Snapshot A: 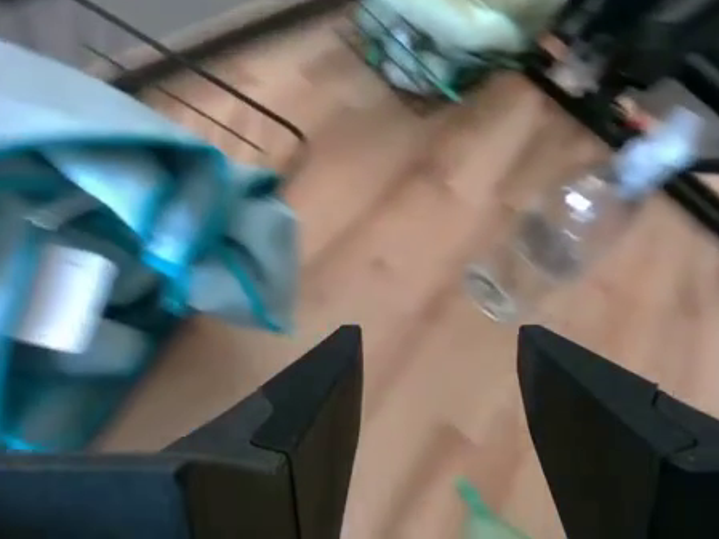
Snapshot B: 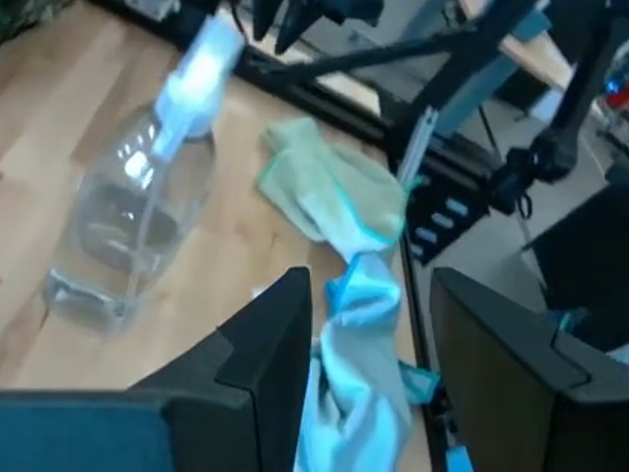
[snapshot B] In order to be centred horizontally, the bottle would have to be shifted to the right.
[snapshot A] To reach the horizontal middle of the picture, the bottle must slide left.
